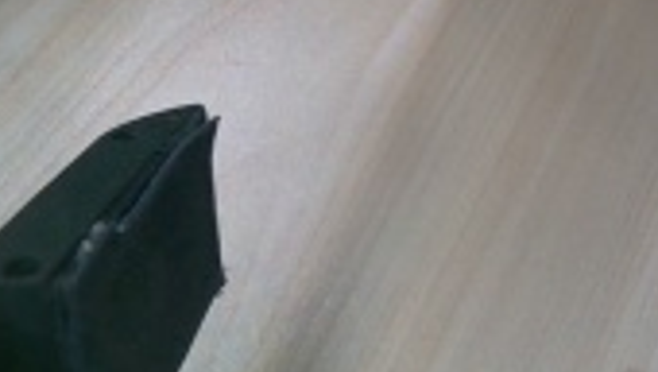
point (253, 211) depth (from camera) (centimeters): 17.2
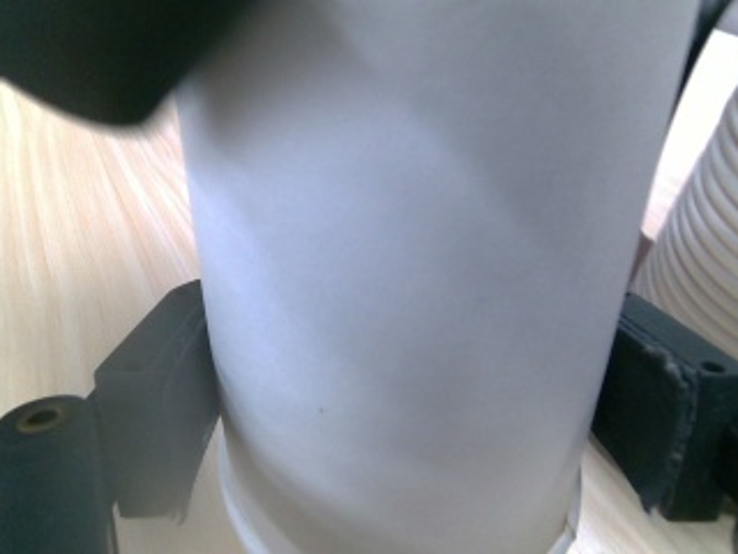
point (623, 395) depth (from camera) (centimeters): 7.5
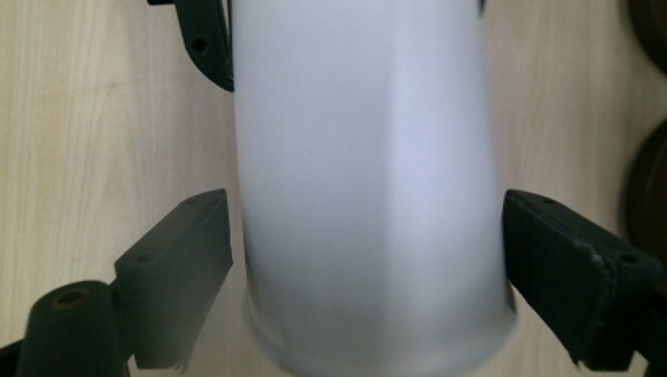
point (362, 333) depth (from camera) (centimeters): 6.0
